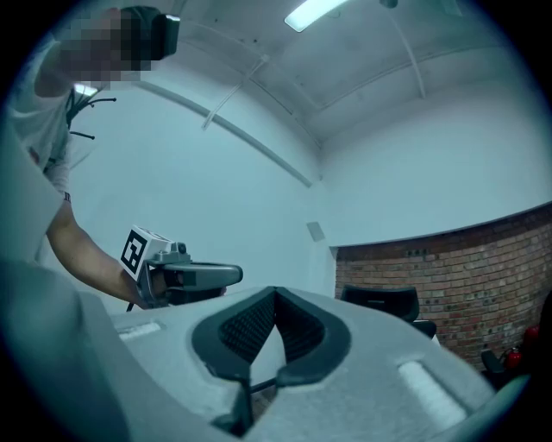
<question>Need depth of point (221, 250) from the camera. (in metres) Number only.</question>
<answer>0.816</answer>
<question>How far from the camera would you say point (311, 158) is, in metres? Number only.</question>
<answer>1.784</answer>
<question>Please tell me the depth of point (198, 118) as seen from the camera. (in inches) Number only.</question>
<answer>32.7</answer>
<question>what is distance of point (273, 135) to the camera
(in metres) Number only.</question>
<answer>1.314</answer>
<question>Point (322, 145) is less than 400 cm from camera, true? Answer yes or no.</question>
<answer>yes</answer>
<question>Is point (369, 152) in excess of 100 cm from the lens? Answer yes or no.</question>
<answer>yes</answer>
